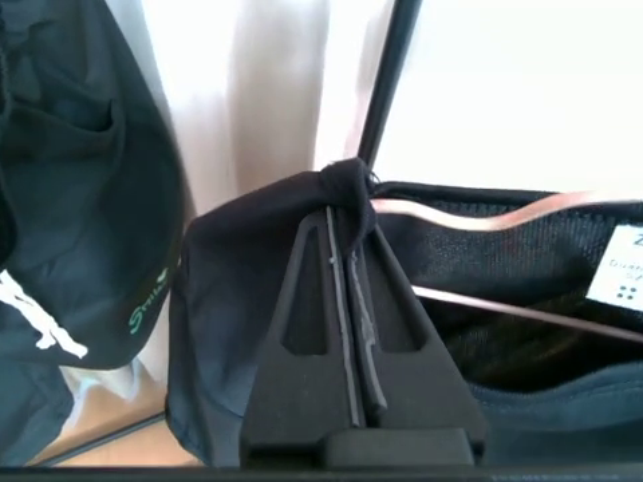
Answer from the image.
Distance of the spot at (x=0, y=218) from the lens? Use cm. 27.3
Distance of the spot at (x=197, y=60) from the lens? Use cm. 44.5
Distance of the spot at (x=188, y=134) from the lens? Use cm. 51.1
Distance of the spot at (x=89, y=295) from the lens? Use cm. 41.9
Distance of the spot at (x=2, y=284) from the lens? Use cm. 28.2
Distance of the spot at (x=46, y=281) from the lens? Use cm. 37.0
